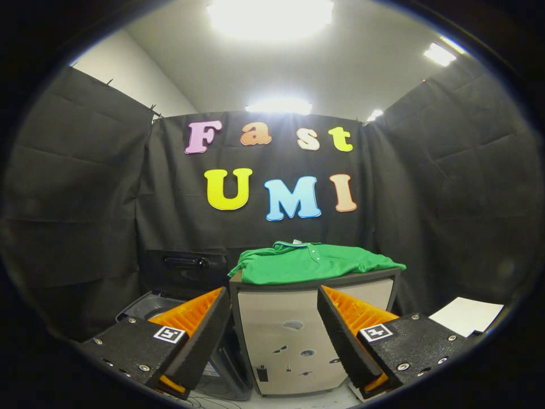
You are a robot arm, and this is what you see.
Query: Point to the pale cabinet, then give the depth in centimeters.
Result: x=295, y=335, 32.7cm
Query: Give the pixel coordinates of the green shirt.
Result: x=313, y=262
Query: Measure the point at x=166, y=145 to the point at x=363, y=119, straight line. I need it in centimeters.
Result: roughly 165.0cm
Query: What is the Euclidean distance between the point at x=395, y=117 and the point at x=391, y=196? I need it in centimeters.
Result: roughly 63.1cm
